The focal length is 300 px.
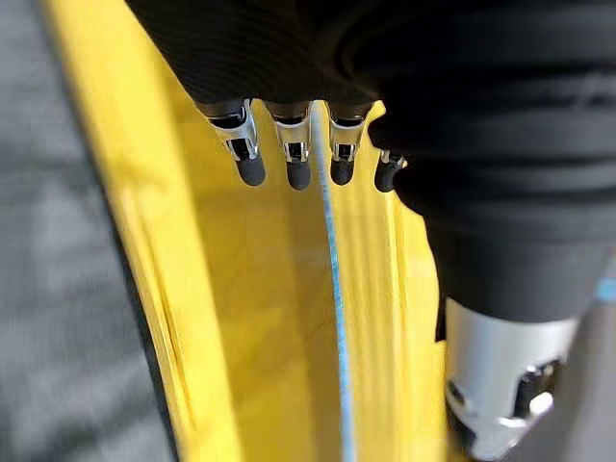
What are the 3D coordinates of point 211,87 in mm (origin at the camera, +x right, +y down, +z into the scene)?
(-30, -46, 87)

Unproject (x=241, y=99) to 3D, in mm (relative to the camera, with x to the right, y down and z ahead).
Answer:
(-24, -48, 97)

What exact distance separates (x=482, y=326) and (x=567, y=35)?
0.162 feet

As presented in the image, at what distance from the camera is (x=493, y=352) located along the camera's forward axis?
0.204 feet

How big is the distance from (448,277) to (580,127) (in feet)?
0.11

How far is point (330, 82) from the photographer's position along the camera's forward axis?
0.257 feet

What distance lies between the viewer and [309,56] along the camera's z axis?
2.70 inches

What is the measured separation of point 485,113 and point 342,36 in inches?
1.10

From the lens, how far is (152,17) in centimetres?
6.5

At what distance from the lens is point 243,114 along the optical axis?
4.54 inches

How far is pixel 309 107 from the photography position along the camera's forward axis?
129mm

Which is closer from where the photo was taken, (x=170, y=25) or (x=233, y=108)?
(x=170, y=25)

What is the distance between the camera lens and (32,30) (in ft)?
0.63

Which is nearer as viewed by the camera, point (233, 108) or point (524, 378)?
point (524, 378)

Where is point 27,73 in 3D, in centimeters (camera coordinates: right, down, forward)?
(-18.6, -11.3, 19.2)

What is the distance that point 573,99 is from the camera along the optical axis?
0.133 ft

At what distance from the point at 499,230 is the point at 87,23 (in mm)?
282

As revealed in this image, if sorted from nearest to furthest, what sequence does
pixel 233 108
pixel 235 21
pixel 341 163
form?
pixel 235 21 → pixel 233 108 → pixel 341 163

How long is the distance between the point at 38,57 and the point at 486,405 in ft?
0.99

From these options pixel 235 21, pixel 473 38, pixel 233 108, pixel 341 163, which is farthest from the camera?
pixel 341 163

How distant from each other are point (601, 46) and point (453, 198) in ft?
0.08

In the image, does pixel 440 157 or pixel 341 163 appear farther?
pixel 341 163

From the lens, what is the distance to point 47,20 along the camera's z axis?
19.5cm
